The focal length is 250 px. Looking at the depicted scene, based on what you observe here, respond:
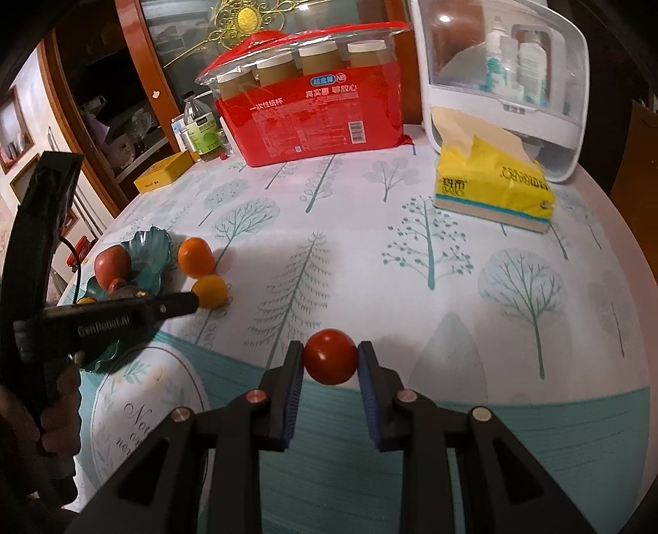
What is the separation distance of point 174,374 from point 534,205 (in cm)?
38.3

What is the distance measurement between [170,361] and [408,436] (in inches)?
8.77

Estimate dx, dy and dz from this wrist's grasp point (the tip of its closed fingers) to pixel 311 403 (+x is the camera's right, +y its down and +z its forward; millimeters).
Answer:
(-14, 45, 28)

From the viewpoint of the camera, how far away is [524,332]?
0.15 metres

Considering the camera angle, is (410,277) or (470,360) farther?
(410,277)

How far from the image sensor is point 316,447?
137mm

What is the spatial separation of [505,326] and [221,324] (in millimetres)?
241

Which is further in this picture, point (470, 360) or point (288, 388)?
point (470, 360)

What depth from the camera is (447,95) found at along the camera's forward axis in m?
0.22

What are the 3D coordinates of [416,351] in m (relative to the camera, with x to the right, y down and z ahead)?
(0.061, 0.048, 0.165)

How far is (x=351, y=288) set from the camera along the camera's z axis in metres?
0.21

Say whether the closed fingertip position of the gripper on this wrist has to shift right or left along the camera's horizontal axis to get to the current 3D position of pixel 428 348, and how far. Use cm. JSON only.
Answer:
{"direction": "right", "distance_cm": 6.8}

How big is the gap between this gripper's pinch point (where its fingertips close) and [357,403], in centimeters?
5.1

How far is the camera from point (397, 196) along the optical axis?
275 millimetres

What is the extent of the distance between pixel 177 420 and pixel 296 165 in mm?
398

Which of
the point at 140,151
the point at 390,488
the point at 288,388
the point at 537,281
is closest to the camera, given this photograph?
the point at 288,388

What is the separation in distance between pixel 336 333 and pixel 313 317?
0.267ft

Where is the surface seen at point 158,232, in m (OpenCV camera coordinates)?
(-0.254, -0.075, 0.304)

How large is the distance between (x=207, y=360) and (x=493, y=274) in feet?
0.85

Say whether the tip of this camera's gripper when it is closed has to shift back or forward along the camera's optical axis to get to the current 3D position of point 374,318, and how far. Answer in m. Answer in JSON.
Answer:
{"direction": "forward", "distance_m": 0.059}

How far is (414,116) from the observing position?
41.6cm

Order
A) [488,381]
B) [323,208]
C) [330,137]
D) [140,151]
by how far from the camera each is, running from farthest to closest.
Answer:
[140,151], [330,137], [323,208], [488,381]

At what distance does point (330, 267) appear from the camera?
228 mm

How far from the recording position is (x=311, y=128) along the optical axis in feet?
1.10

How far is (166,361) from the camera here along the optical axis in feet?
0.65

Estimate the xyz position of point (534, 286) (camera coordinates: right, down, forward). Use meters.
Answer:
(0.180, 0.003, 0.169)

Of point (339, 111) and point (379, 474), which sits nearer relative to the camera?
point (379, 474)
